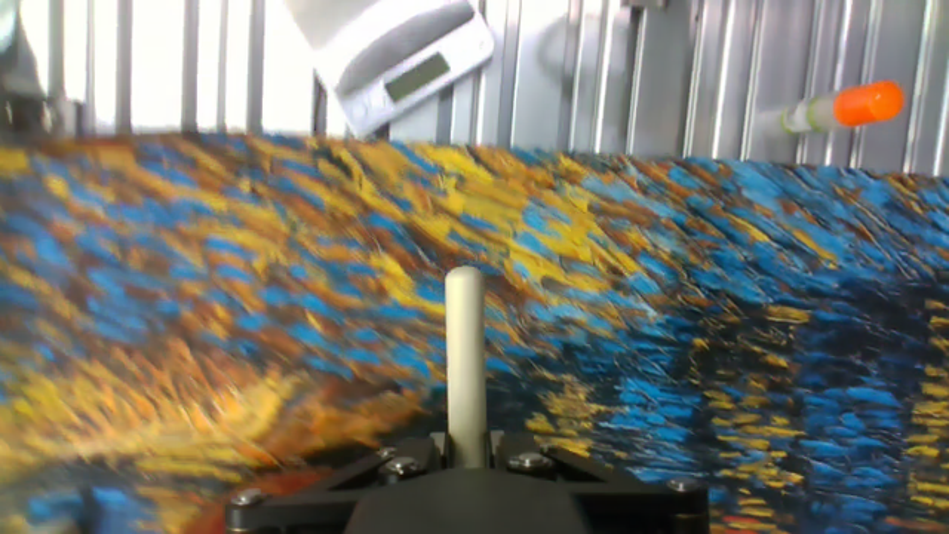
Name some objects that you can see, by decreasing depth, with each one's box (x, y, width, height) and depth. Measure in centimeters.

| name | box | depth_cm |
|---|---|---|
| white digital kitchen scale | [285, 0, 209, 136] | 40.8 |
| orange capped tube | [765, 80, 140, 54] | 33.1 |

